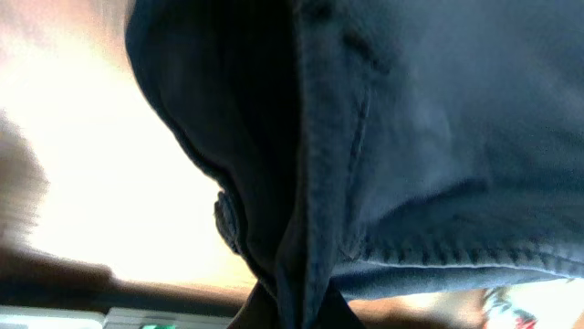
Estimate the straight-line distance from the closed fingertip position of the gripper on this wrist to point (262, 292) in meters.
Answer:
0.027

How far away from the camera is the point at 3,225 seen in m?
0.163

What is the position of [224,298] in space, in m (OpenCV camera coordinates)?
(-0.058, 0.109, 0.243)

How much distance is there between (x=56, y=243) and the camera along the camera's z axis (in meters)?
0.178

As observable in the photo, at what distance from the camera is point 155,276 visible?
0.696 ft

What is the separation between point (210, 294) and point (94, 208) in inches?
4.32

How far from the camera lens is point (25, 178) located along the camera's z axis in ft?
0.525

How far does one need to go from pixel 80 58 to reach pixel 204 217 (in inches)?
4.73

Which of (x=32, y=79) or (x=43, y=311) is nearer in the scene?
(x=32, y=79)

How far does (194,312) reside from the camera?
0.233m

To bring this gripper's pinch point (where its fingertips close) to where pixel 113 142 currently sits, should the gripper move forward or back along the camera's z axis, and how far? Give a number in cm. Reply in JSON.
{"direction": "forward", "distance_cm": 7.6}

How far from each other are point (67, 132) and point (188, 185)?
0.073m

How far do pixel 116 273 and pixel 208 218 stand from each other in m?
0.070

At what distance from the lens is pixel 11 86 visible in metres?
0.146

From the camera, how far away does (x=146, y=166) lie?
0.184 m

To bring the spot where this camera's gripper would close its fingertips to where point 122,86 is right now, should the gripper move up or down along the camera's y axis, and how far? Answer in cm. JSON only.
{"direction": "up", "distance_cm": 7.7}

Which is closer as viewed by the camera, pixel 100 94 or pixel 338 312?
pixel 338 312

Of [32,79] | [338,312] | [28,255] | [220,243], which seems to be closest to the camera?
[338,312]

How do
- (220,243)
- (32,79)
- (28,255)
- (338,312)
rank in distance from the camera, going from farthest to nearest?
(220,243) → (28,255) → (32,79) → (338,312)

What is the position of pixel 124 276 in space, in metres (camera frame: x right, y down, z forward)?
(-0.117, 0.077, 0.202)

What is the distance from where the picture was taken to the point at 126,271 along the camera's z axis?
0.202m

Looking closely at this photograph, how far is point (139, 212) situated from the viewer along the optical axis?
0.193m

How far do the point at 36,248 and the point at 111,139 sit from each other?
0.261 ft

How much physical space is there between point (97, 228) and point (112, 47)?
0.363 feet

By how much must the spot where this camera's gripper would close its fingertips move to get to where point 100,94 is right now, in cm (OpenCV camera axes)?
(-10.5, -7.2, 6.6)

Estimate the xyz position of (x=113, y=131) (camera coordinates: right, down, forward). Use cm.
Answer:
(-10.4, -2.0, 17.0)

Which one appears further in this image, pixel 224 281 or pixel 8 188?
pixel 224 281
